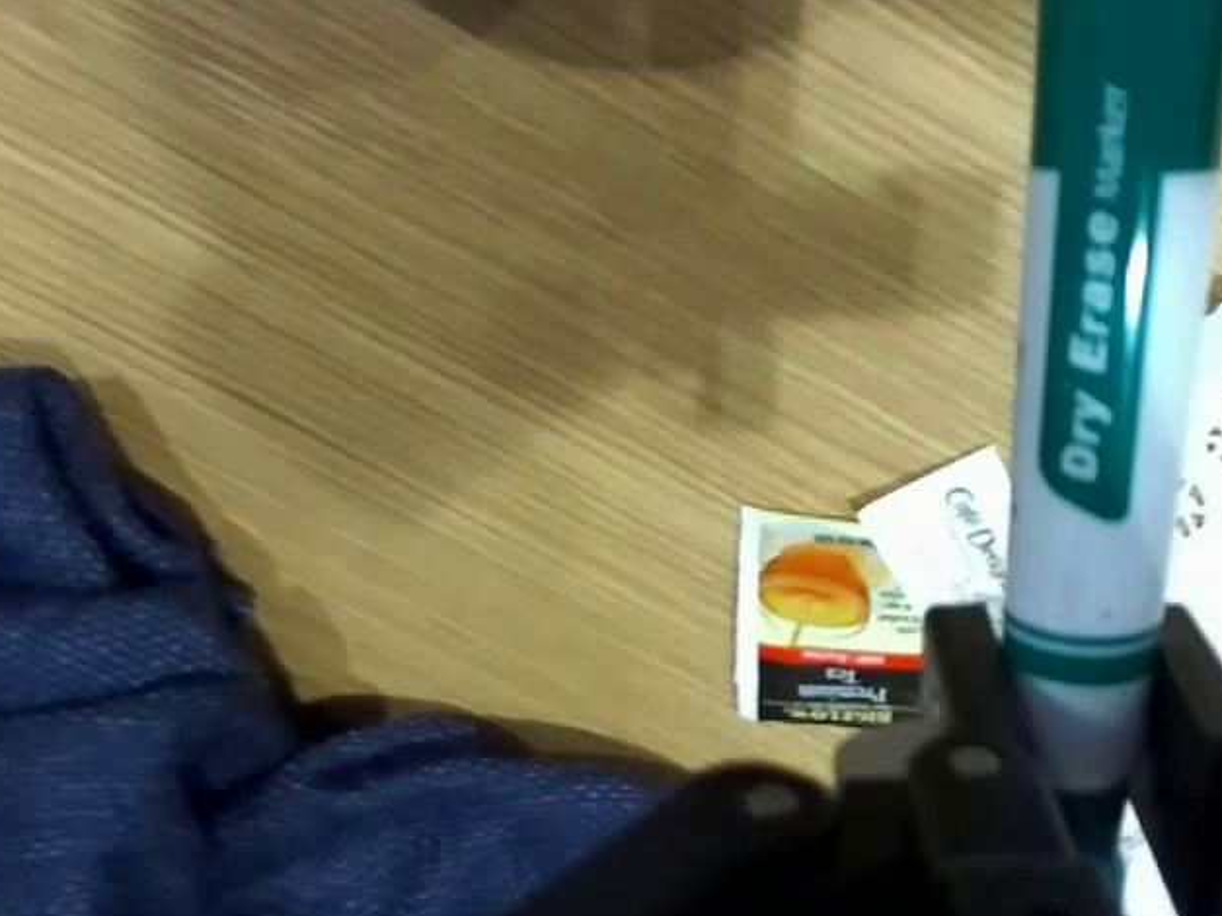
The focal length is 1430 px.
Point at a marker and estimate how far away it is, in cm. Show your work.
Pixel: (1125, 229)
Edges: (1020, 347), (1196, 369)
Apparent size = √((1196 - 1020)² + (369 - 347)²) = 177 px
True size ≈ 1.7 cm
Distance = focal length × true size / apparent size = 1430 × 1.7 / 177 = 13.7 cm
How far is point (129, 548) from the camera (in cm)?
36.7
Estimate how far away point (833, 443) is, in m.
0.358
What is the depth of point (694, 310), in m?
0.348
